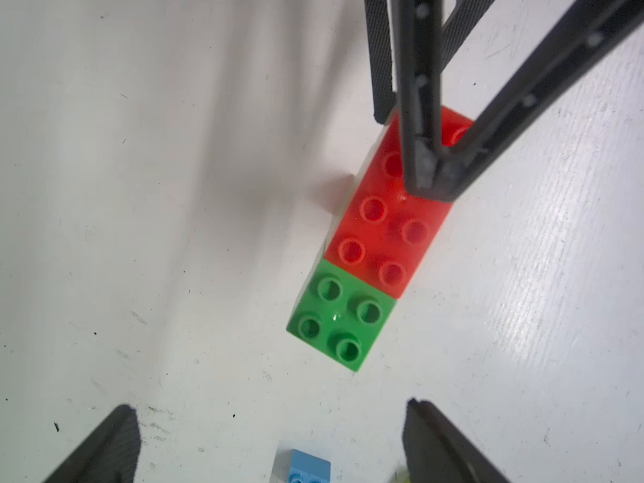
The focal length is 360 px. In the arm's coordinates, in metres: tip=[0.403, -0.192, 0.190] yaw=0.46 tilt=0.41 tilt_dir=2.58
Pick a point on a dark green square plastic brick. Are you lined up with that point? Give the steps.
Dark green square plastic brick: pixel (343, 311)
Where the gripper would land: (301, 347)
Gap right in the picture: about 0.016 m
Gap up in the picture: about 0.013 m
Picture right, in the arm's axes = (cos(yaw), sin(yaw)) = (cos(0.46), sin(0.46)) = (0.896, 0.444)
Picture up, in the arm's axes = (-sin(yaw), cos(yaw)) = (-0.444, 0.896)
Move = gap right * picture right + gap up * picture up = 0.016 * (0.896, 0.444) + 0.013 * (-0.444, 0.896) = (0.009, 0.019) m
Goal = tip + move = (0.403, -0.192) + (0.009, 0.019) = (0.412, -0.173) m
Distance to move = sqrt(0.009^2 + 0.019^2) = 0.021 m
Lined up (within 0.02 m)? 0.021 >= 0.02, so no
